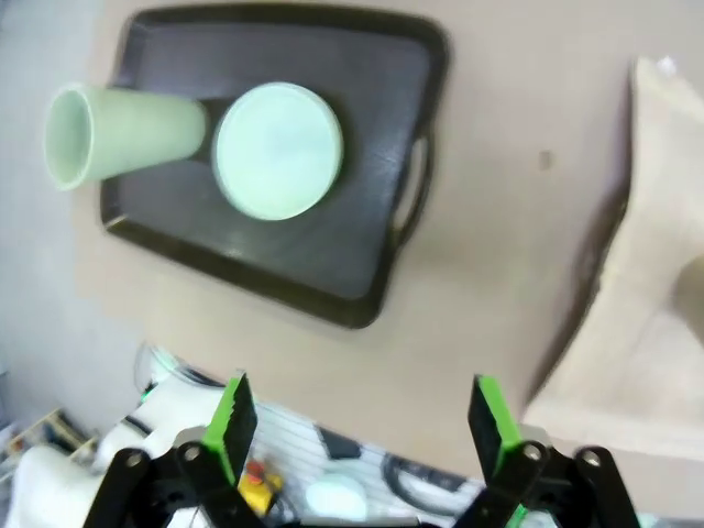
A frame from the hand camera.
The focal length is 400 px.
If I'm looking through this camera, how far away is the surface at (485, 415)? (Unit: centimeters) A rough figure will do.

12 cm from the camera.

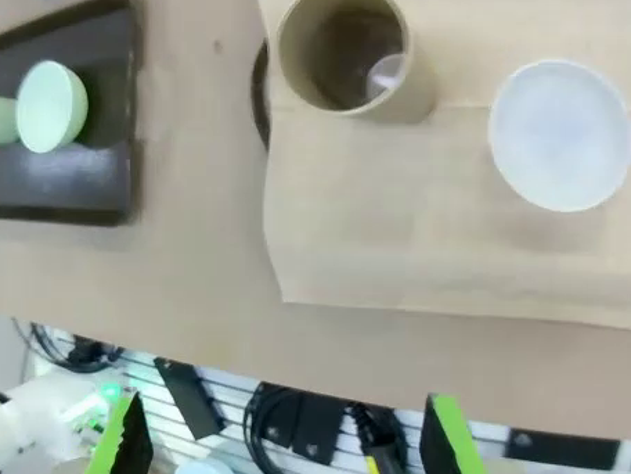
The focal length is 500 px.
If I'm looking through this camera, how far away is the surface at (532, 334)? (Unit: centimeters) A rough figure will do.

42 cm from the camera.

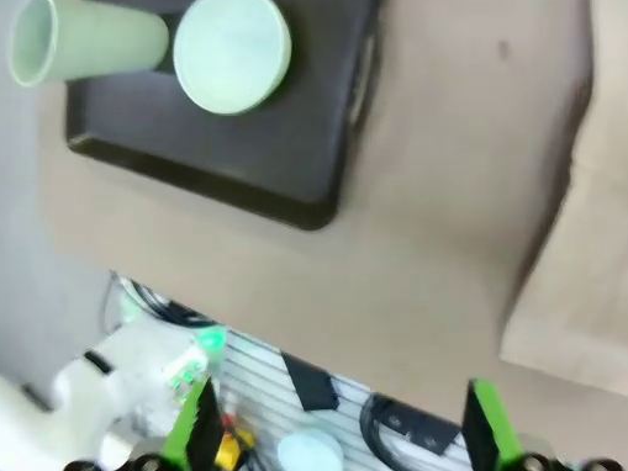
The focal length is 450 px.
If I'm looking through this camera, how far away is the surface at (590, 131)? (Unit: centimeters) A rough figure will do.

29 cm from the camera.

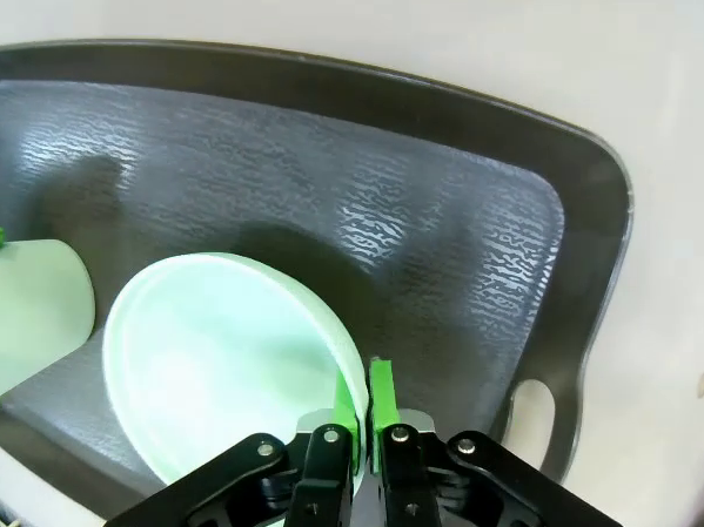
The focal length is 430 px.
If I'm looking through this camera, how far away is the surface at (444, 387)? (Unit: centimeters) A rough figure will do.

19 cm from the camera.

